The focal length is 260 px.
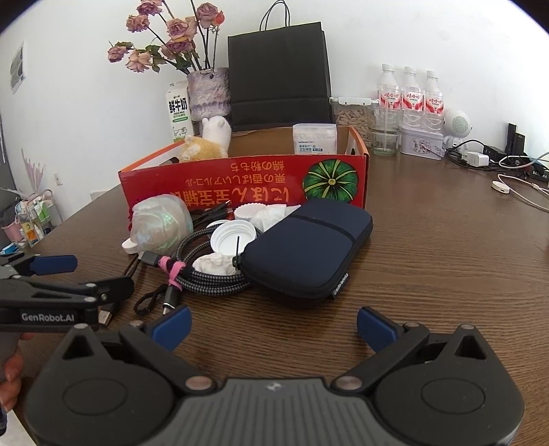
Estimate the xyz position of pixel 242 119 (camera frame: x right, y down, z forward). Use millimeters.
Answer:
(-86, -332, 601)

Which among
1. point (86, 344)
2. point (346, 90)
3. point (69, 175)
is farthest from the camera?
point (69, 175)

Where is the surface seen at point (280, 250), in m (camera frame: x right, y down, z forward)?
(0.004, 0.002, 0.174)

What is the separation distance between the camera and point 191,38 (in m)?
0.442

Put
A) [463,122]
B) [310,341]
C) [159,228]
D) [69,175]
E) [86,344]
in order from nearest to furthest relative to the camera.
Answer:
[86,344], [310,341], [159,228], [463,122], [69,175]

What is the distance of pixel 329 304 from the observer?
17.5 cm

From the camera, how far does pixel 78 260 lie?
0.842 feet

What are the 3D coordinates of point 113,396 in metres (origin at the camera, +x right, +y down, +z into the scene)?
(-0.037, 0.034, 0.043)

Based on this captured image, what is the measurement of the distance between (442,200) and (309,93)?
1.304 feet

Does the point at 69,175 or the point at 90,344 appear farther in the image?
the point at 69,175

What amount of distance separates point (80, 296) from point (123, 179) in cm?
24.2

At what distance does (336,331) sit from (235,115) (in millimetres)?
612

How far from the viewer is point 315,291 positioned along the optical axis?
15.2cm

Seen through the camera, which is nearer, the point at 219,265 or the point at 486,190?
the point at 219,265

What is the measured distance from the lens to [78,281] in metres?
0.220

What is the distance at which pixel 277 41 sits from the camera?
1.529 feet

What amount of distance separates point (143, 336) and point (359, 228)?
0.602 feet

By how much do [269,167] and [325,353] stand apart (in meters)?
0.191

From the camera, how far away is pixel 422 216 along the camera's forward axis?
0.869 ft

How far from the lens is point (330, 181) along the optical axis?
0.839 feet

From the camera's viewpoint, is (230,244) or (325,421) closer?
(325,421)

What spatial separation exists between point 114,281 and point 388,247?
0.234 meters

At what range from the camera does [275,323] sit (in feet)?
0.545
